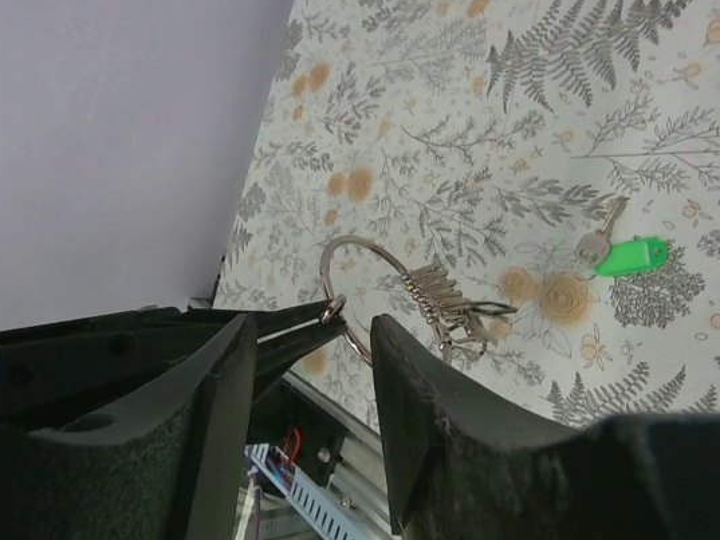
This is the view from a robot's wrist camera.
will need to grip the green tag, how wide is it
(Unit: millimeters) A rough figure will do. It's about 22 mm across.
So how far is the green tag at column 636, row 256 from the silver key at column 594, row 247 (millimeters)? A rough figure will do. I'd say 29 mm.
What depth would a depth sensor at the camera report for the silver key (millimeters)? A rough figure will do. Close to 377 mm.
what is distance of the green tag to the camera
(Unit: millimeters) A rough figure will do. 354 mm, roughly.
